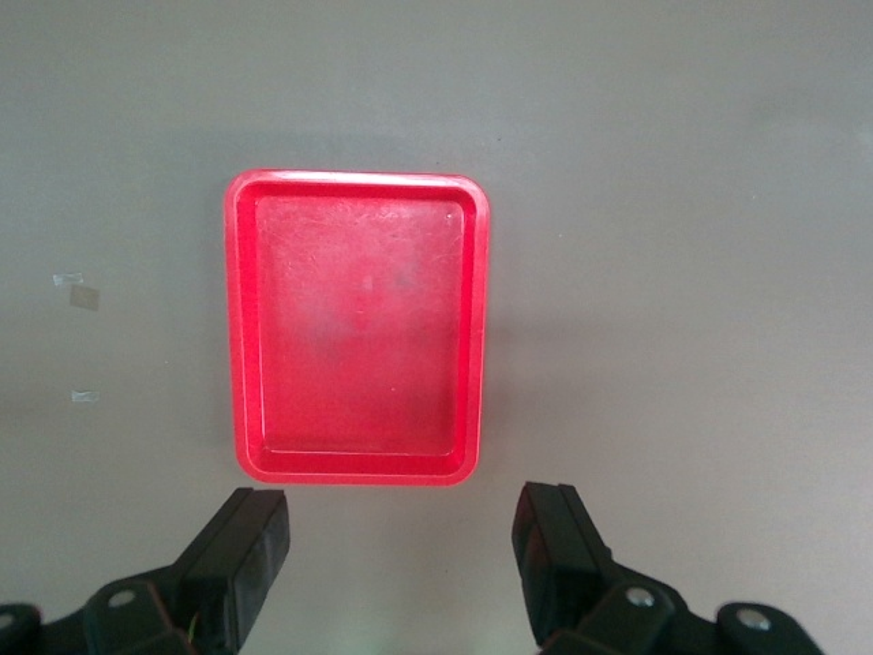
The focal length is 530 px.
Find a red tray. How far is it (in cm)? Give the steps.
Pixel: (356, 269)
Endpoints: (351, 482), (358, 174)
Size in pixels = √((358 − 351)² + (482 − 174)²) = 308 px
Real size ≈ 33.0 cm
Depth = focal length × real size ÷ size in pixels = 530 × 33.0 ÷ 308 = 56.8 cm
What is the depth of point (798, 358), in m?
0.60
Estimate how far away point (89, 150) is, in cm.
53.7
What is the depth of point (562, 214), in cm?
56.0
